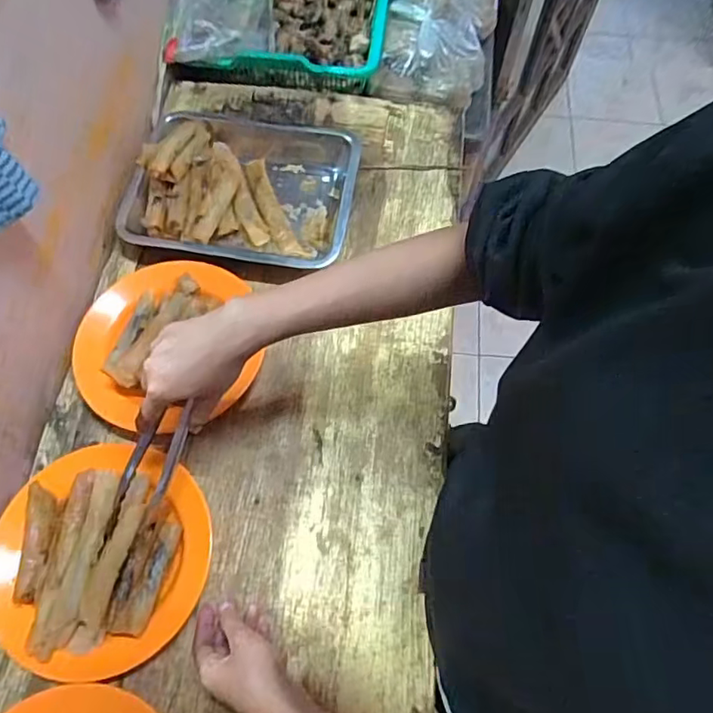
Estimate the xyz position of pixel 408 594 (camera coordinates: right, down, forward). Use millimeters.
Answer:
(51, 233, 558)

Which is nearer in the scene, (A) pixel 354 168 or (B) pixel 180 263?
(B) pixel 180 263

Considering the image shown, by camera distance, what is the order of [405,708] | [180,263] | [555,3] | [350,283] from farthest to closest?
1. [555,3]
2. [180,263]
3. [405,708]
4. [350,283]

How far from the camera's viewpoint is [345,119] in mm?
825

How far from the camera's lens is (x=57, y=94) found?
59.3 cm

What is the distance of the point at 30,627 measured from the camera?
522mm

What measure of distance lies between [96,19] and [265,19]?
31.1 cm

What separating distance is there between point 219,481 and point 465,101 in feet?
2.110

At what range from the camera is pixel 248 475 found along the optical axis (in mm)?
607

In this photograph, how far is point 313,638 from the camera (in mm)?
542

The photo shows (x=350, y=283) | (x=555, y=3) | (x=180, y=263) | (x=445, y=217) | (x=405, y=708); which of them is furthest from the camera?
(x=555, y=3)

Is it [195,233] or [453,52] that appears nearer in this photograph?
[195,233]

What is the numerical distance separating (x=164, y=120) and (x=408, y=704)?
2.460 feet

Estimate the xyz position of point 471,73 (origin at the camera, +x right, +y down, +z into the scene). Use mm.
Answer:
(181, -444, 893)

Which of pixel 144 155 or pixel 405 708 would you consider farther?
pixel 144 155

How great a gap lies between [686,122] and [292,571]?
1.619 ft

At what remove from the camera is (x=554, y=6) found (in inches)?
50.28

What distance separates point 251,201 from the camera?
2.432 ft

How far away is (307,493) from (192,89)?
2.025ft

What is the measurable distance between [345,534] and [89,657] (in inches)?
10.08

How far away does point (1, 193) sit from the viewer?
18.50 inches

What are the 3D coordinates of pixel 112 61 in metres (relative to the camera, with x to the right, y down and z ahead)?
(-0.292, -0.354, 0.682)

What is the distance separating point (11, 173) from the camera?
46.9 cm
